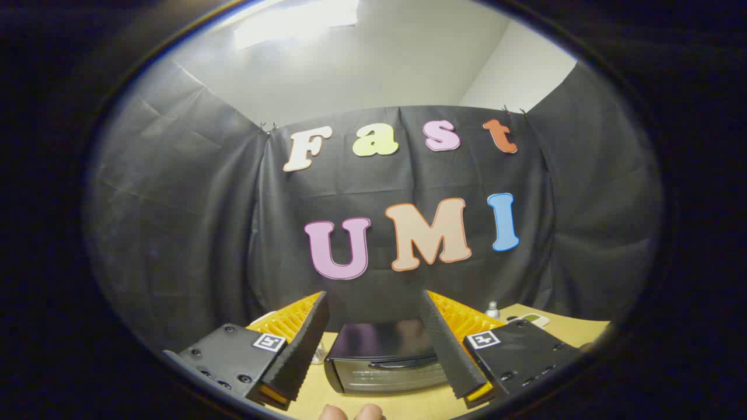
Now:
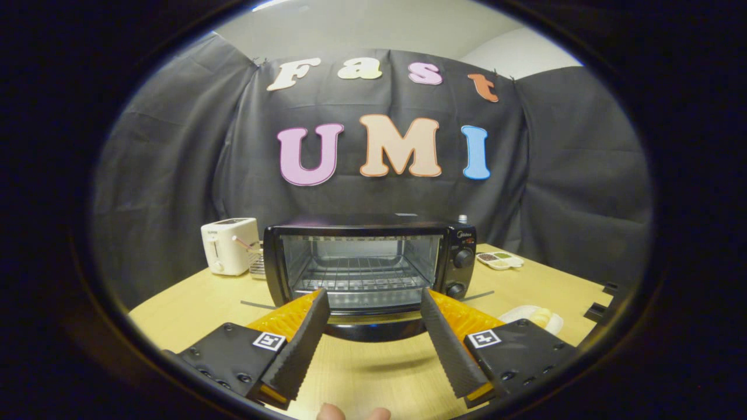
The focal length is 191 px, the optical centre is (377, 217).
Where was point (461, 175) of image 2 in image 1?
[491, 249]
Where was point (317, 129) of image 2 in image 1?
[344, 224]
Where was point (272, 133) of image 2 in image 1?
[298, 223]
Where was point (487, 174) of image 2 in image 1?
[516, 241]
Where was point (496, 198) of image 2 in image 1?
[527, 261]
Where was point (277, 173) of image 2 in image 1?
[310, 266]
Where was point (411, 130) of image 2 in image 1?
[437, 216]
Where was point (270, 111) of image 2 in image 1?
[292, 197]
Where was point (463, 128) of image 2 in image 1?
[489, 199]
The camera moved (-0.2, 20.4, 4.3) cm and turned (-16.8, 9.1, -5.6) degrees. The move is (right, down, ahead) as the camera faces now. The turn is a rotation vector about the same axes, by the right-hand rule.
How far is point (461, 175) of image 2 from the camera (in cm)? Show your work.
In image 1: (491, 249)
Lens distortion: too large to triangulate
Depth by eye ≈ 81.0 cm
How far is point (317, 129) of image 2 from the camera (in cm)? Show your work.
In image 1: (344, 224)
Lens distortion: too large to triangulate
Depth by eye ≈ 70.8 cm
